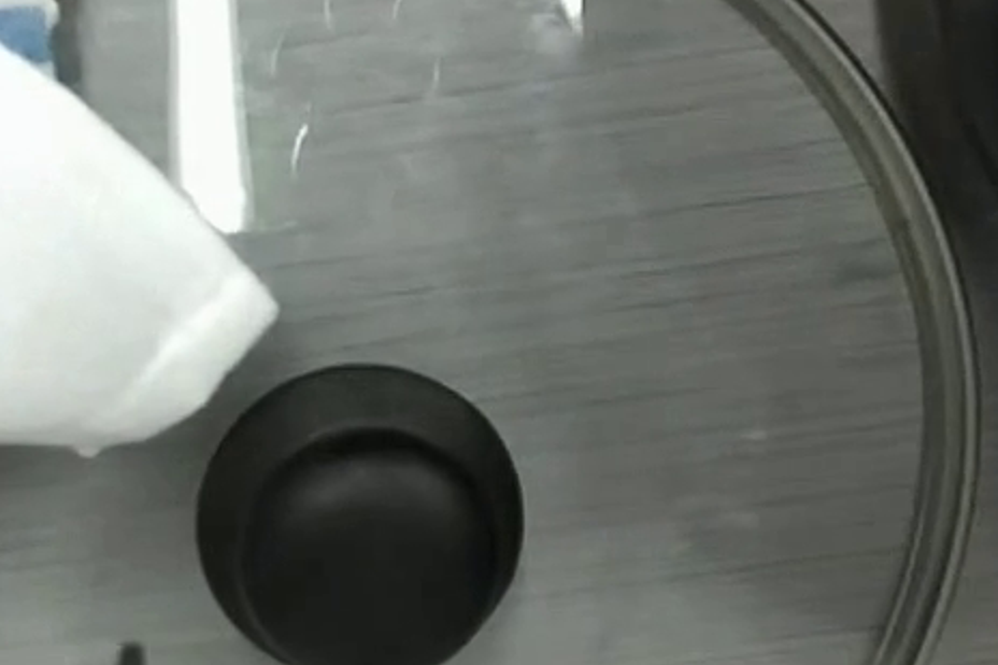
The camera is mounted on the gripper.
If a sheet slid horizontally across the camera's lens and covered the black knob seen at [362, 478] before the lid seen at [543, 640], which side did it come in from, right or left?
left

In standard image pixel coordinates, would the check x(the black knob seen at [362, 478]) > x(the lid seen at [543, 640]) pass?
no

